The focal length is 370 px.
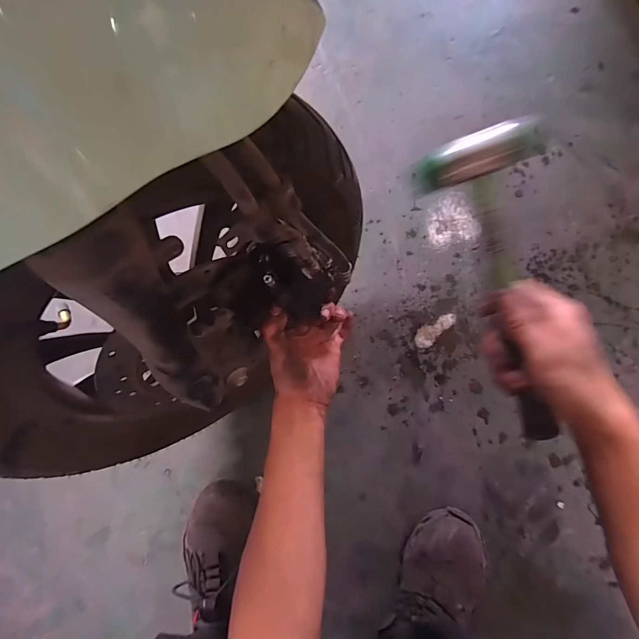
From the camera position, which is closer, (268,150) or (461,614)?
(268,150)

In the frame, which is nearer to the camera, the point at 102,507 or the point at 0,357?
the point at 0,357

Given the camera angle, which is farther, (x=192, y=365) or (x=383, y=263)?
(x=383, y=263)

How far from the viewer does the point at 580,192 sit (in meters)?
0.579

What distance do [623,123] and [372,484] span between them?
686 millimetres

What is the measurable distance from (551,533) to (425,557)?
203 millimetres

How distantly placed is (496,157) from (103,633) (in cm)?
85.5

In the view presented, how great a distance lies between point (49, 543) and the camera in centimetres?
60.7

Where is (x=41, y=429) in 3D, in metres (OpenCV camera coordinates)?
(-0.249, 0.099, 0.329)

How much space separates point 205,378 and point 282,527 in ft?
0.514

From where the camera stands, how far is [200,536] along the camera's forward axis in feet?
1.794

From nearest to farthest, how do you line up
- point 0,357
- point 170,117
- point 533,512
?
point 170,117
point 0,357
point 533,512

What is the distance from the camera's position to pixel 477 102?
0.598 m

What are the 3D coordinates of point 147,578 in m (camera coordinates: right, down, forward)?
(-0.276, 0.417, 0.593)

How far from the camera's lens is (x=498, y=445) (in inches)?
22.55

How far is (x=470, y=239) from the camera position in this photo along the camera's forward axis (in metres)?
0.586

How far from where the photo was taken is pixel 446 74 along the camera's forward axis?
60.9 centimetres

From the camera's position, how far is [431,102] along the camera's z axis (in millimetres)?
612

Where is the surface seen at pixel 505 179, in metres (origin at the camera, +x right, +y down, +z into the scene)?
(0.301, -0.225, 0.594)

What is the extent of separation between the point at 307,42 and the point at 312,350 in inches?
11.59

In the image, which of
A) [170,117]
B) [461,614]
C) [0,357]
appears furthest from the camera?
[461,614]

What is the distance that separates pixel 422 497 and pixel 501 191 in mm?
504

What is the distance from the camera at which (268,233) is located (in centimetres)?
23.9
